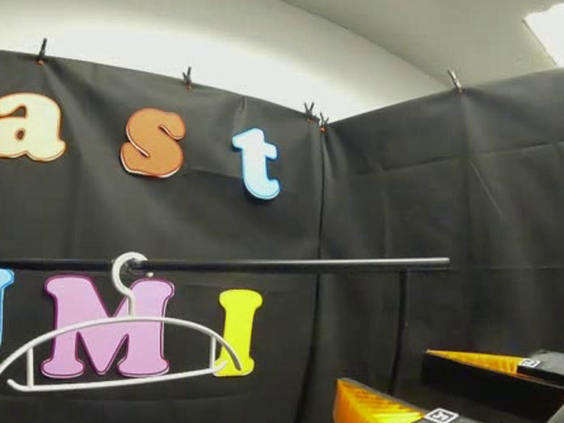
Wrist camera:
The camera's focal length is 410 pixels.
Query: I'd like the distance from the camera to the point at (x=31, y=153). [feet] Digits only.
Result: 3.1
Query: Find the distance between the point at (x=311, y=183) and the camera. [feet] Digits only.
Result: 5.2
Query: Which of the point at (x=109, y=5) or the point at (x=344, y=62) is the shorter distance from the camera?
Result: point at (x=109, y=5)
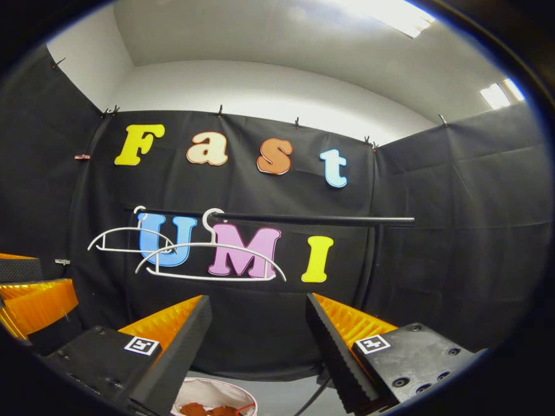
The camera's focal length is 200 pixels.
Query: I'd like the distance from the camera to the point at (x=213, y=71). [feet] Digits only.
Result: 4.5
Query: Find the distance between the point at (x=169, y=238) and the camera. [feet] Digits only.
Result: 2.8
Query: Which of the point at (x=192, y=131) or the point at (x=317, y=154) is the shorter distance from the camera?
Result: point at (x=192, y=131)
